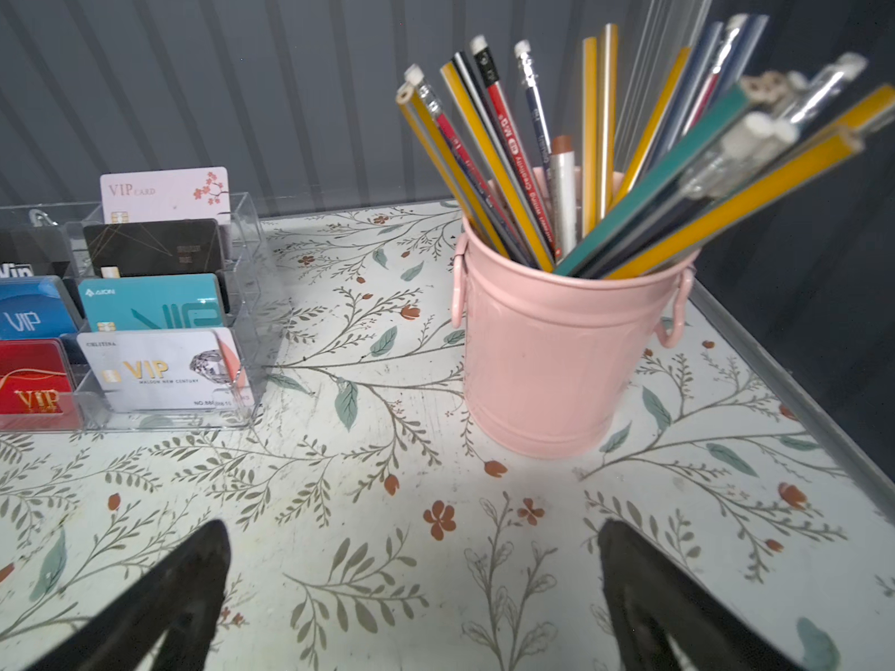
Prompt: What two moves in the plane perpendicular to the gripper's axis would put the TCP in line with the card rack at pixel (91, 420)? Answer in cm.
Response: left by 20.5 cm and down by 7.0 cm

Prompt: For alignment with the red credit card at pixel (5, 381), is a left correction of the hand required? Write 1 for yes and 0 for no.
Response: 1

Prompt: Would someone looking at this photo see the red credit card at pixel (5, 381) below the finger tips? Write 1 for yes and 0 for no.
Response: 0

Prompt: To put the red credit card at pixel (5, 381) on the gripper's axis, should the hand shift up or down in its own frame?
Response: down

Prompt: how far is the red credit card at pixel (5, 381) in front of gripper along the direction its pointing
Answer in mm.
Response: roughly 137 mm

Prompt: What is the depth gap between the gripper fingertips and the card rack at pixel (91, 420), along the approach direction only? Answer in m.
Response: roughly 0.130 m

